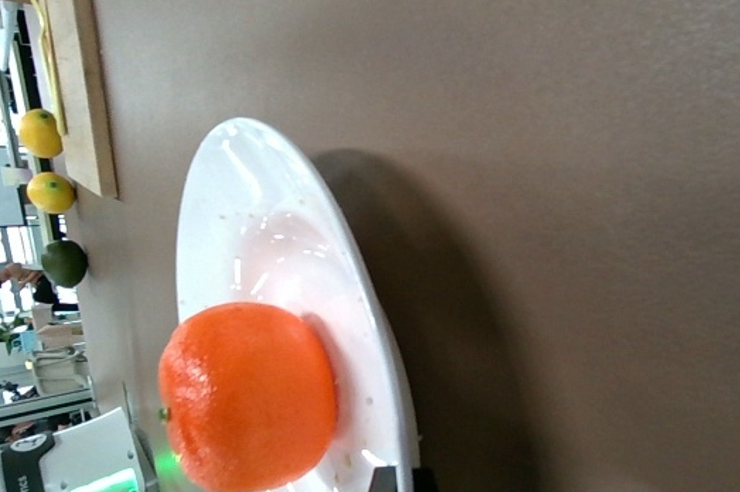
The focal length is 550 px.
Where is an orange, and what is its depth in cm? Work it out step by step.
Pixel: (244, 369)
Endpoints: (233, 302), (264, 489)
Size in pixels = √((264 − 233)² + (489 − 302)²) = 190 px
Real size ≈ 6.9 cm
Distance = focal length × real size / size in pixels = 550 × 6.9 / 190 = 20.0 cm
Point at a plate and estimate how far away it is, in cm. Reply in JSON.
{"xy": [263, 232], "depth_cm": 22.6}
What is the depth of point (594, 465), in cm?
13.0
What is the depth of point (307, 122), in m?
0.217
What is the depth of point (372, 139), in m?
0.182
